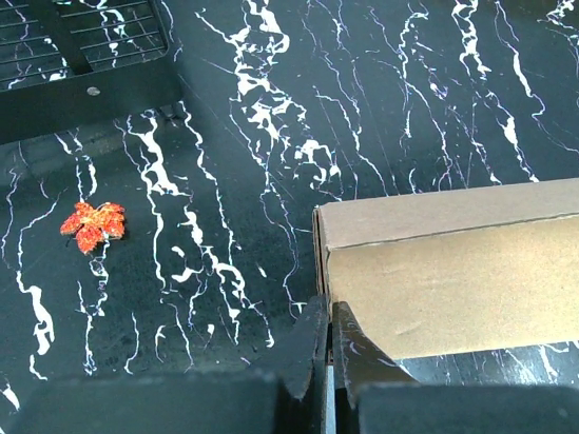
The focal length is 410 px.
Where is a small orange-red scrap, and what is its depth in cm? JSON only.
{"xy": [92, 225], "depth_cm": 31.8}
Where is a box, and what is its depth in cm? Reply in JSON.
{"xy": [458, 271], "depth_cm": 15.5}
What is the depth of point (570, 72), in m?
0.411
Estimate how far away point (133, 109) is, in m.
0.323
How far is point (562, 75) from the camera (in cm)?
40.9
